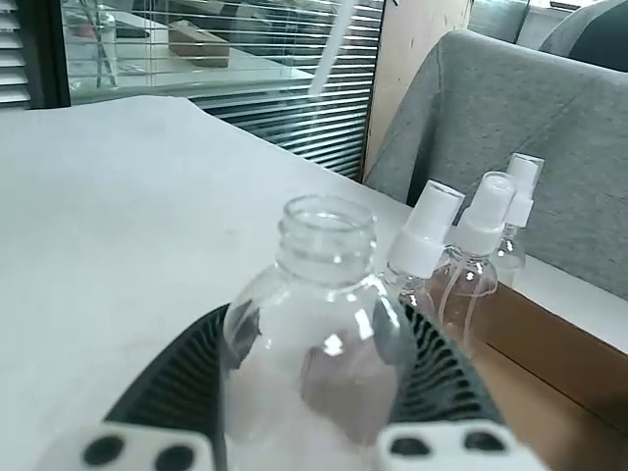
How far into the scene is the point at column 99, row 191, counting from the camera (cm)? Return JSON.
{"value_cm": 46.2}
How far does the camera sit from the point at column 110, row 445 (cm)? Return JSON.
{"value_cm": 7.1}
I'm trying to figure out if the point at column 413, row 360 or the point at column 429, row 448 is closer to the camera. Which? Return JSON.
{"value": "point at column 429, row 448"}
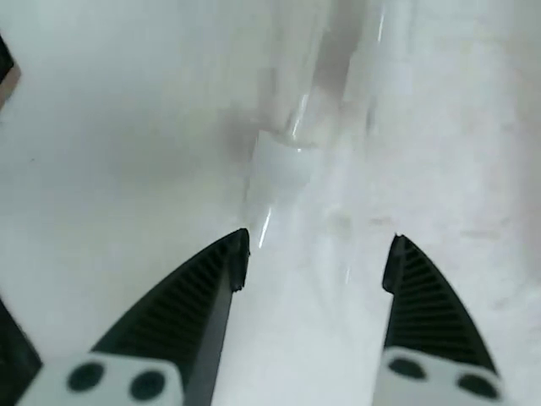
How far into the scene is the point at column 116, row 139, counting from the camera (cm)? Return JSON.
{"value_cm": 14.9}
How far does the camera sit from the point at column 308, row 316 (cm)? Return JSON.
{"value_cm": 17.6}
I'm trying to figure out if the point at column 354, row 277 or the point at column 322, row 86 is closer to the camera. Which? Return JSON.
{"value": "point at column 322, row 86"}
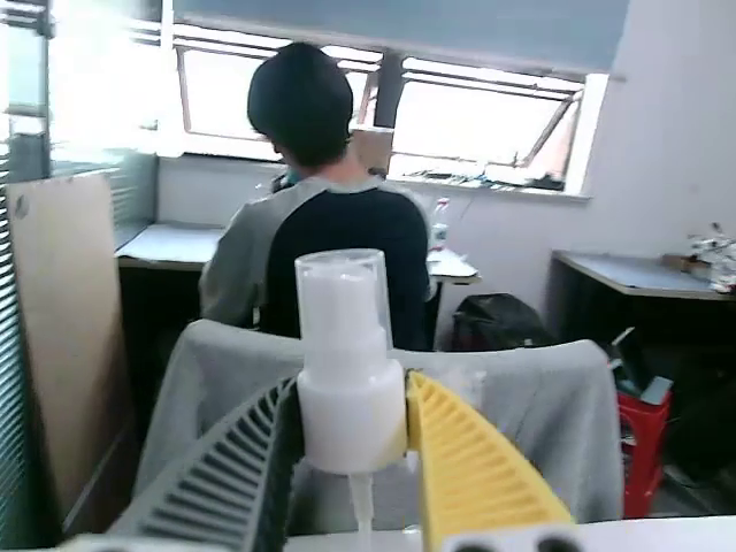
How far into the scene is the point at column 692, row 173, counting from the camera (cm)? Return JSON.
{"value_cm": 214.4}
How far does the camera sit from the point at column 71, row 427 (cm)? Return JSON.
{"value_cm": 111.5}
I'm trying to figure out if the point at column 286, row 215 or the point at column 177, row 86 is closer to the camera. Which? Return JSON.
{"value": "point at column 286, row 215"}
